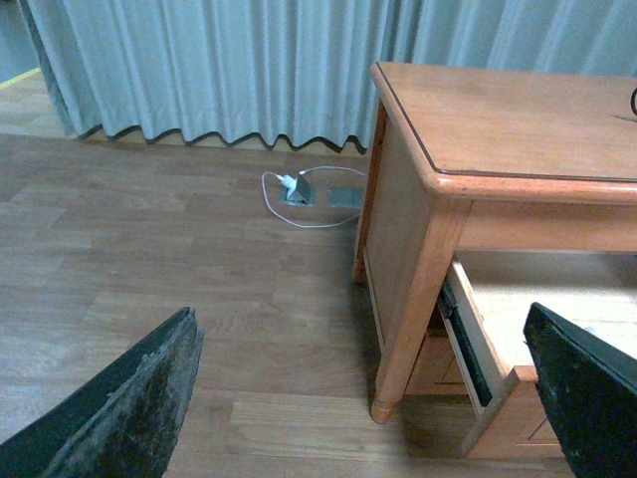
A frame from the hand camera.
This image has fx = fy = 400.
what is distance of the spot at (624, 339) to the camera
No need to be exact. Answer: around 49 cm
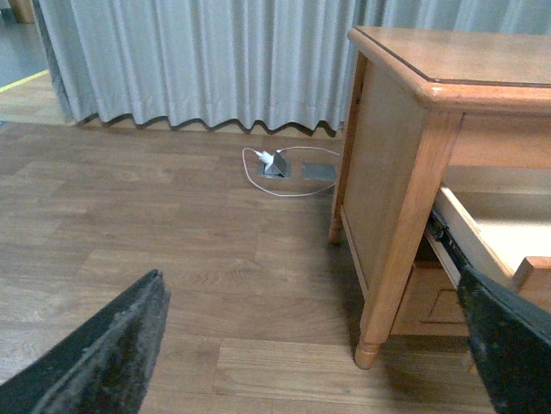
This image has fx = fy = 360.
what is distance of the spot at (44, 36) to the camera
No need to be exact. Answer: around 140 cm
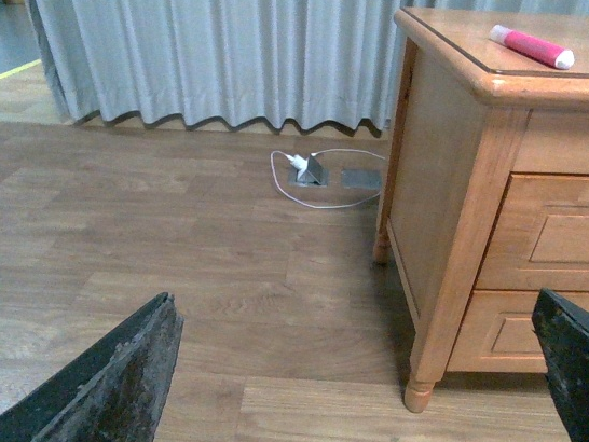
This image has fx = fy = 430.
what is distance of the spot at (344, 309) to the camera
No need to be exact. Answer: around 85 cm
